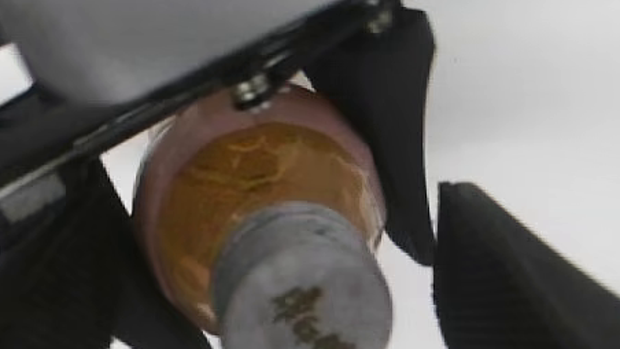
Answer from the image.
Prompt: which direction should the robot hand go, and how much, to face the bottle straight on
In centimeters, please. Reply in plain English.
Response: The lateral and vertical move bringing the gripper in line with the bottle is 0.4 centimetres left and 0.8 centimetres up.

Prompt: Work out how far left or right the grey cap is from the claw. In centimeters, please. Reply in plain English.
Response: Taken left-right from the claw, the grey cap is located 0.3 centimetres right.

